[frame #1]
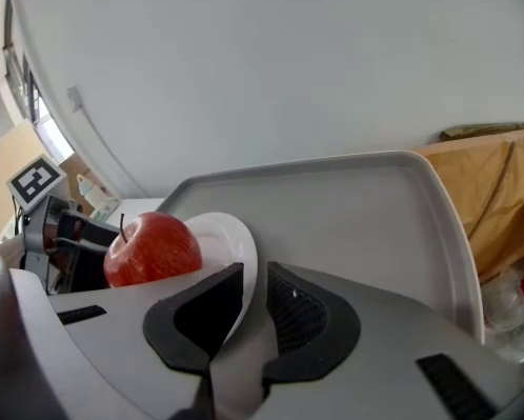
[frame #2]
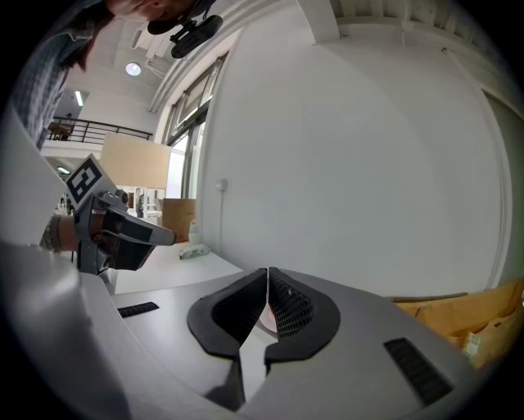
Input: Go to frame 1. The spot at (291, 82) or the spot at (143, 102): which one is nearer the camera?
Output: Weighing the spot at (291, 82) against the spot at (143, 102) for camera distance, the nearer is the spot at (291, 82).
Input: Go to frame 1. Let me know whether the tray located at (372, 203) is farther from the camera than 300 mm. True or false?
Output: False
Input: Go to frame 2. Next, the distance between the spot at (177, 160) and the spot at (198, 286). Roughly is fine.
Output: A straight line from the spot at (177, 160) to the spot at (198, 286) would be 3475 mm long.
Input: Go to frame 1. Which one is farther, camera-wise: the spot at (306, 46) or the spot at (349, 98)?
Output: Out of the spot at (306, 46) and the spot at (349, 98), the one further from the camera is the spot at (349, 98).
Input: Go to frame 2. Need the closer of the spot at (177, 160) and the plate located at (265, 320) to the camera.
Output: Of the spot at (177, 160) and the plate located at (265, 320), the one in front from the camera's view is the plate located at (265, 320).
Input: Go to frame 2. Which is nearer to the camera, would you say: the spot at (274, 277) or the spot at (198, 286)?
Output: Between the spot at (274, 277) and the spot at (198, 286), the lens is nearest to the spot at (274, 277).
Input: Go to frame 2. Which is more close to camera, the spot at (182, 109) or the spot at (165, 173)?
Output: Of the spot at (182, 109) and the spot at (165, 173), the shallower in depth is the spot at (165, 173).
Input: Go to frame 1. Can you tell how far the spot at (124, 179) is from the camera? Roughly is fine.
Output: The spot at (124, 179) has a depth from the camera of 629 mm.
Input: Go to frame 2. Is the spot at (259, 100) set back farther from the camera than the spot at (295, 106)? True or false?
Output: True
